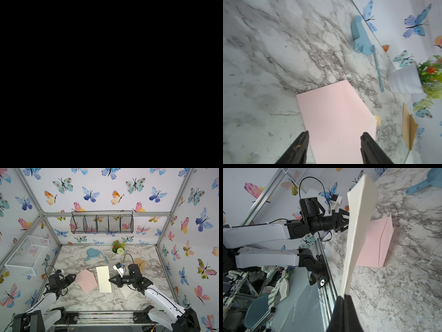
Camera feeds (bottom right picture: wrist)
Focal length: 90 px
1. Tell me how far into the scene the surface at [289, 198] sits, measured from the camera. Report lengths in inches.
23 inches
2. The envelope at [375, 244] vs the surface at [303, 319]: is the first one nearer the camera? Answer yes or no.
yes
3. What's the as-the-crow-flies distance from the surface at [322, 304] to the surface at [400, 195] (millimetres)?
568 millimetres
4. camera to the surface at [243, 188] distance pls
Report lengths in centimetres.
51 centimetres
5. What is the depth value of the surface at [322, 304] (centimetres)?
40 centimetres
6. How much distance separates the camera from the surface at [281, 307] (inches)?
25 inches
